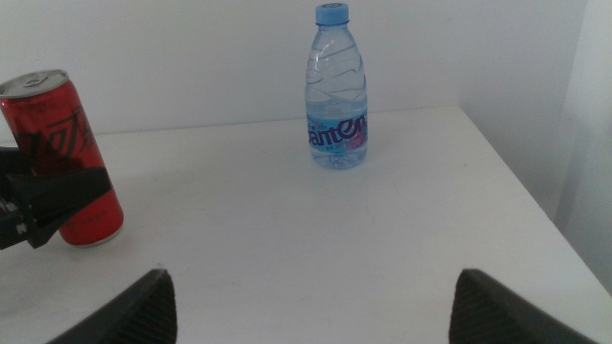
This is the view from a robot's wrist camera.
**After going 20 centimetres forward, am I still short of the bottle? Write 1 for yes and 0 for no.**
1

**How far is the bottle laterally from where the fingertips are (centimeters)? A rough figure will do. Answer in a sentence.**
I need to move sideways to line up with the bottle, and the move is 4 centimetres right.

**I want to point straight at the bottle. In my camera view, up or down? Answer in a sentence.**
In this camera frame, the fingers aim at the bottle once they move up.

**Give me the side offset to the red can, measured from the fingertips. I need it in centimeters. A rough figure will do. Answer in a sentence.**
The arm's lateral step to align the jaws with the red can is 19 centimetres left.

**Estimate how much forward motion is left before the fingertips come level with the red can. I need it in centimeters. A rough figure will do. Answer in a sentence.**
Counting only the direction the gripper points, the red can is ahead of the jaw tips by 23 centimetres.

